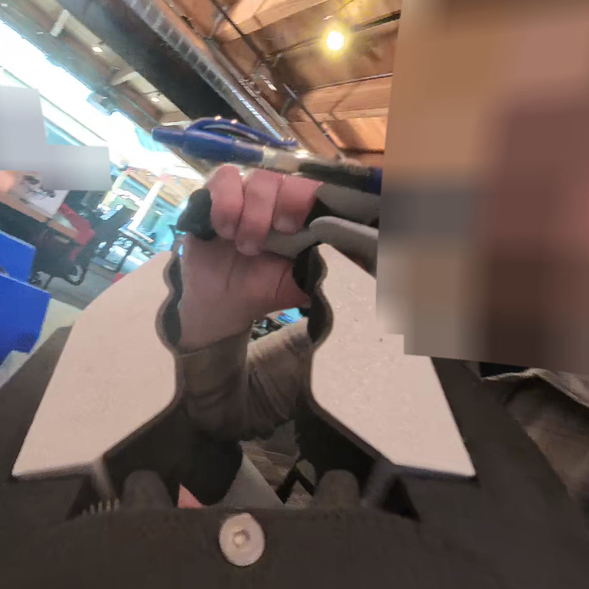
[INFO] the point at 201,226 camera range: 23 centimeters
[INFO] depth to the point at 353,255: 22 centimeters
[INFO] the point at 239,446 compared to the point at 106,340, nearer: the point at 106,340
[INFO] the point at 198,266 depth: 27 centimeters
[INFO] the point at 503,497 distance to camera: 6 centimeters
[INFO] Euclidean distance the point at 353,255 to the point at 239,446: 40 centimeters
